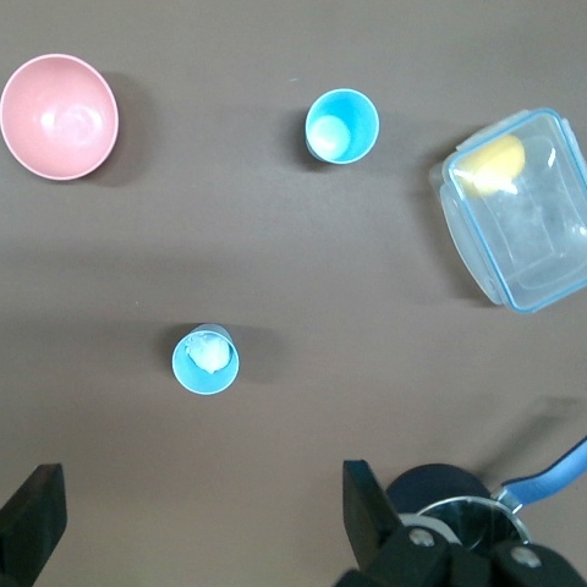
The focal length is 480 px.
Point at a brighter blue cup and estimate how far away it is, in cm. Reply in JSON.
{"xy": [197, 379], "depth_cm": 60.4}
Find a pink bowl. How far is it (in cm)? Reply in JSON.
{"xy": [58, 104], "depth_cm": 55.3}
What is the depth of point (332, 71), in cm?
55.7
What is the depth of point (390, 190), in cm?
58.2
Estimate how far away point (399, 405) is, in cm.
63.3
